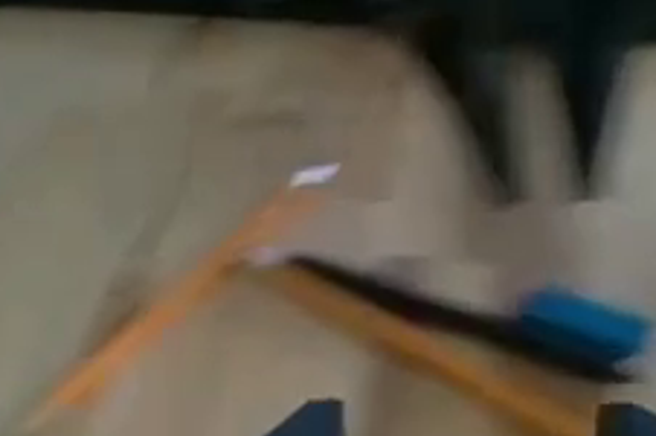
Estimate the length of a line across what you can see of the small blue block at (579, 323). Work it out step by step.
Real span ≈ 4.9 cm
Edges: (521, 303), (647, 347)
Apparent span = √((647 − 521)² + (347 − 303)²) = 133 px
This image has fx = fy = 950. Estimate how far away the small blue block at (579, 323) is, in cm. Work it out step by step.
Depth = focal length × real span ÷ apparent span = 950 × 4.9 ÷ 133 = 35.0 cm
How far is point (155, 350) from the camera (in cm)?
34.4
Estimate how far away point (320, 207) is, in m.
0.418
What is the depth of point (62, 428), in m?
0.313
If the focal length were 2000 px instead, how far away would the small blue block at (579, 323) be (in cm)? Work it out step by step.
Depth = focal length × real span ÷ apparent span = 2000 × 4.9 ÷ 133 = 73.7 cm
